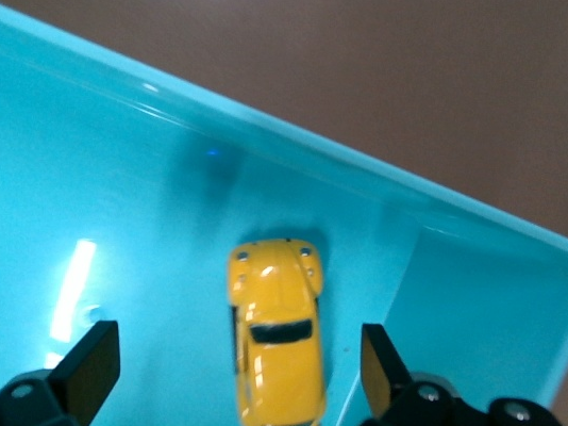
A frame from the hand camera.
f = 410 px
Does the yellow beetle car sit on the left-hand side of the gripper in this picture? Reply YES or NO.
NO

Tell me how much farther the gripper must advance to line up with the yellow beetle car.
36 mm

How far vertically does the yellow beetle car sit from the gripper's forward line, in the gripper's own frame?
down: 19 mm

